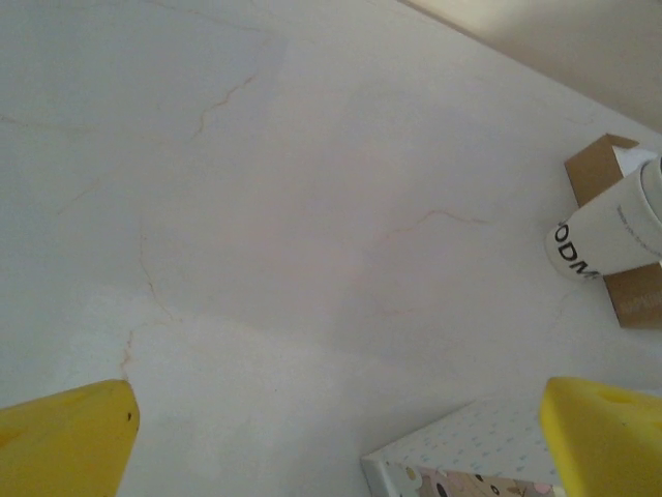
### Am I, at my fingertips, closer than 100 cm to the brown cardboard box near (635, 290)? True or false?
true

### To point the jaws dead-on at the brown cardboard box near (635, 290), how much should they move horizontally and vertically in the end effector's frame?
29.8 cm to the right, 13.9 cm down

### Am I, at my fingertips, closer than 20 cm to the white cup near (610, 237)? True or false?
false

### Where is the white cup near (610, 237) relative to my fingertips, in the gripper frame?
24.1 cm to the right, 7.3 cm down, 25.5 cm forward

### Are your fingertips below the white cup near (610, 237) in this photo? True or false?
true

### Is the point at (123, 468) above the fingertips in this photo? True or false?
false

